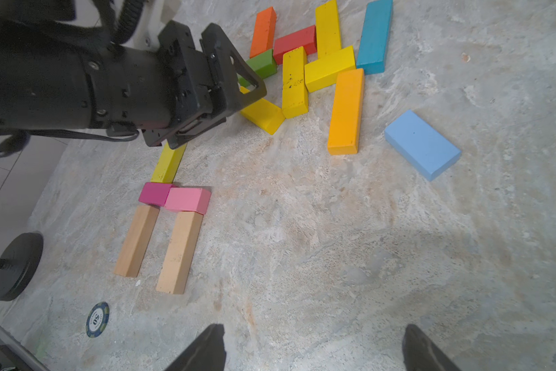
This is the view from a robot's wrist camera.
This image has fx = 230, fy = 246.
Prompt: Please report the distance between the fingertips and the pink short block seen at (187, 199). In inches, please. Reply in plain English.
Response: 10.1 inches from the fingertips.

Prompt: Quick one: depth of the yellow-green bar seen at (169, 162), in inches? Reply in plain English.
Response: Roughly 13.1 inches from the viewpoint.

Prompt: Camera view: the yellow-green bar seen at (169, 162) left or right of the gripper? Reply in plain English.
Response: Left.

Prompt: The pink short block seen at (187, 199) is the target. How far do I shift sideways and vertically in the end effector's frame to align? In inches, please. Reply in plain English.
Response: The alignment correction needed for the pink short block seen at (187, 199) in gripper coordinates is 6.3 inches to the left and 1.5 inches down.

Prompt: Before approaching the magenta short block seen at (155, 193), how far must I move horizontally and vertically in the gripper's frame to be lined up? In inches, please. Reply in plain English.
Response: Shift 8.6 inches to the left and 1.7 inches down.

